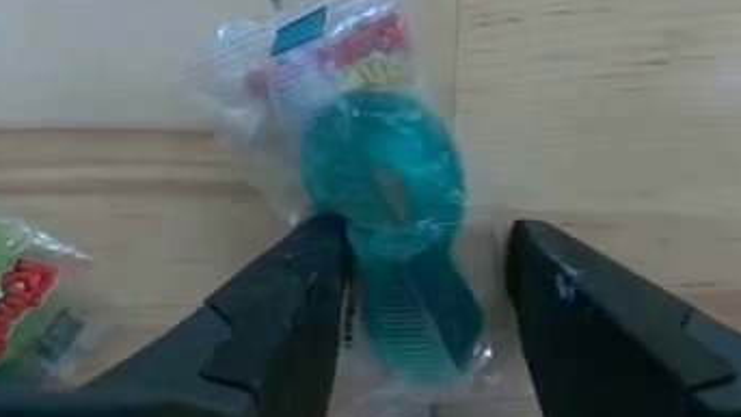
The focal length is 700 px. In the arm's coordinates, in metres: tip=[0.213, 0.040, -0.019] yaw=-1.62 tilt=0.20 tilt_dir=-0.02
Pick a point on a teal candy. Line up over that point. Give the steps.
Teal candy: pixel (381, 160)
Where the gripper would land: (439, 254)
Gap right in the picture ≈ -0.010 m
Gap up in the picture ≈ 0.016 m
Picture right, in the arm's axes = (cos(yaw), sin(yaw)) = (cos(-1.62), sin(-1.62)) = (-0.049, -0.999)
Picture up, in the arm's axes = (-sin(yaw), cos(yaw)) = (0.999, -0.049)
Move = gap right * picture right + gap up * picture up = -0.010 * (-0.049, -0.999) + 0.016 * (0.999, -0.049) = (0.016, 0.009) m
New position = tip + move = (0.213, 0.040) + (0.016, 0.009) = (0.229, 0.049) m
Length of the move = sqrt(0.016^2 + 0.009^2) = 0.018 m
Lined up before moving (within 0.02 m)? 0.018 < 0.02, so yes
